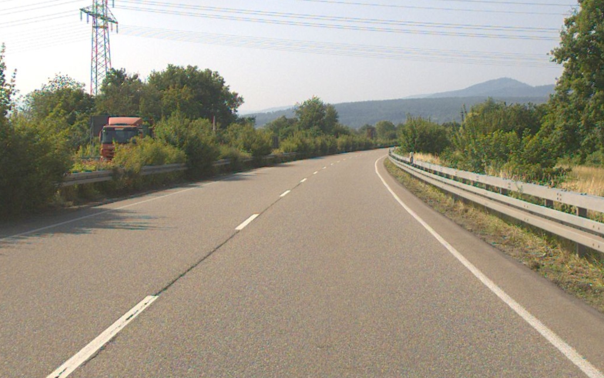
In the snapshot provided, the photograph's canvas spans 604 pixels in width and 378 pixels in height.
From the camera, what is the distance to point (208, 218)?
70.4 ft

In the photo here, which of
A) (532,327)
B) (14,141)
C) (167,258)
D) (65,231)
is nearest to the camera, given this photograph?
(532,327)

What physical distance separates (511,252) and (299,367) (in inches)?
339

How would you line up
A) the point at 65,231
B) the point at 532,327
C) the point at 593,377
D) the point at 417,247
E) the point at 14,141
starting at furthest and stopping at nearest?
the point at 14,141 > the point at 65,231 > the point at 417,247 > the point at 532,327 > the point at 593,377

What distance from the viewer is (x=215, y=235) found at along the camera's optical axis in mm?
17184

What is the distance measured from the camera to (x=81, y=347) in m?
7.61

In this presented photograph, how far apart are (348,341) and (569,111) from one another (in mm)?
59379

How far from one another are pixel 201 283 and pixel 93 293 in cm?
129

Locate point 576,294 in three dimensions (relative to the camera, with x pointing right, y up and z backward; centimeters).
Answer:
(300, -110, -1030)

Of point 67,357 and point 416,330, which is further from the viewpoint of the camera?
point 416,330

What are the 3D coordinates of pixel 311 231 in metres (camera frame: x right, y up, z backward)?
(0.18, -0.77, -17.85)

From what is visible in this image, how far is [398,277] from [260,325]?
3.37 metres

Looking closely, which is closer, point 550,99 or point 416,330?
point 416,330

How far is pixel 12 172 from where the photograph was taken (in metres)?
19.9

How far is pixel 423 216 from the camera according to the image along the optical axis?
2194 centimetres

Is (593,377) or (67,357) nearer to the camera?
(593,377)

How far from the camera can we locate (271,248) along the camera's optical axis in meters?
14.8

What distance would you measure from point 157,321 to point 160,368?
1.79 m

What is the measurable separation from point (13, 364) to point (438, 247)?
29.9ft

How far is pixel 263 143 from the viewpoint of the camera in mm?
73071

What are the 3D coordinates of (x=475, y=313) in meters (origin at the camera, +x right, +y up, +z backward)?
(1.65, -1.13, -9.00)

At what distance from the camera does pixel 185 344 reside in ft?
24.8

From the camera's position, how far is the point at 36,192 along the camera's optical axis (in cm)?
2097
